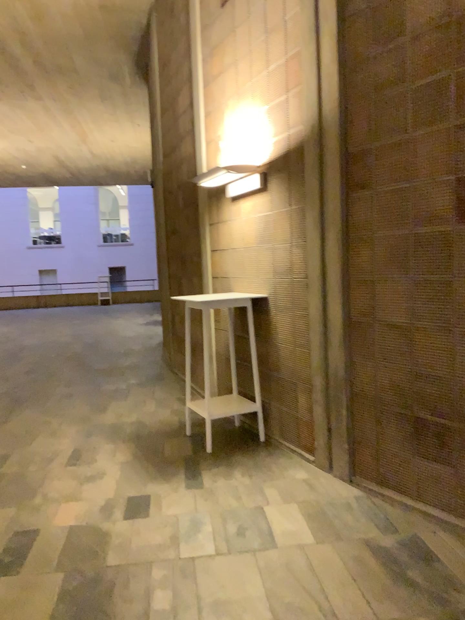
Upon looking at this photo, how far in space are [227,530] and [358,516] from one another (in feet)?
2.39

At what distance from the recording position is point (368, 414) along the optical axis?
3137 mm

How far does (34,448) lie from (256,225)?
2496 millimetres

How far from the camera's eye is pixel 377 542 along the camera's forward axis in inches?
101

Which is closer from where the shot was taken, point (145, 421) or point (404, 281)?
point (404, 281)

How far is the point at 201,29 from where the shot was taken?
188 inches

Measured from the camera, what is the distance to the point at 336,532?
106 inches

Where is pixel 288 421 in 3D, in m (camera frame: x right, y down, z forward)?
(0.42, 0.88, 3.86)

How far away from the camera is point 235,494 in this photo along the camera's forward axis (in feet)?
10.4

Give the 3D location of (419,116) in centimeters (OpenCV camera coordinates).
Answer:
(97, -96, 266)

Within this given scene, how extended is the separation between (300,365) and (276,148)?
1.55 m

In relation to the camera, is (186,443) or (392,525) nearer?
(392,525)

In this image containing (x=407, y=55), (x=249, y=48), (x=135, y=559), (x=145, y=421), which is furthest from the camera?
(x=145, y=421)

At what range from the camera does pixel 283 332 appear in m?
3.81

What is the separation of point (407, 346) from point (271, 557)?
1.31 m

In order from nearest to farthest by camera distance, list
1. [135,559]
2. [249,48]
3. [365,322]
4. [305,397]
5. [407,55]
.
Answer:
[135,559]
[407,55]
[365,322]
[305,397]
[249,48]

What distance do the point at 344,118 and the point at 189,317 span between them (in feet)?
6.50

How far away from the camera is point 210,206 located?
16.2 ft

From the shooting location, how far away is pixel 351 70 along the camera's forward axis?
301 cm

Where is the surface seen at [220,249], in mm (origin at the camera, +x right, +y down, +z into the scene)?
(-103, -498, 4789)

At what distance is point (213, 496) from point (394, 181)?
6.98 feet

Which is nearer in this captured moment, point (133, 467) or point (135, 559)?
point (135, 559)

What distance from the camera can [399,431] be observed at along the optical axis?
294cm
